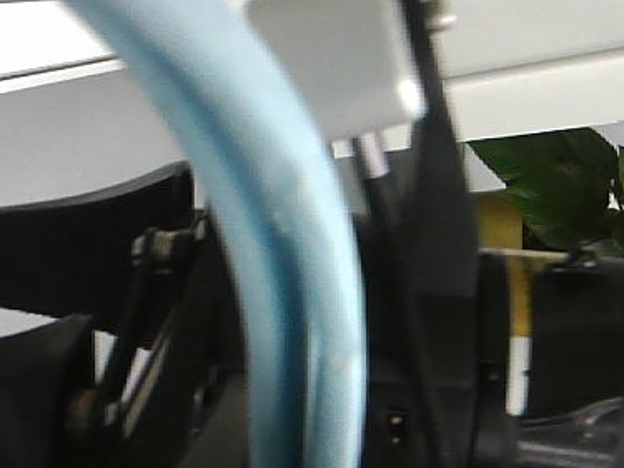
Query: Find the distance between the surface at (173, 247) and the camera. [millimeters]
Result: 193
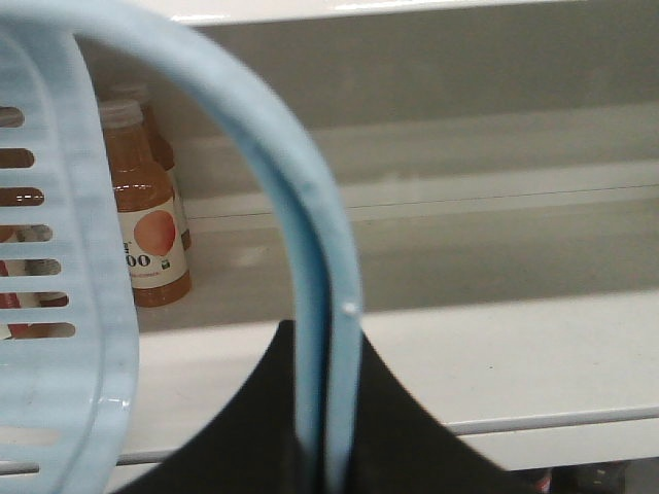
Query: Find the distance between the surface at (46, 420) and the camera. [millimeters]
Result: 235
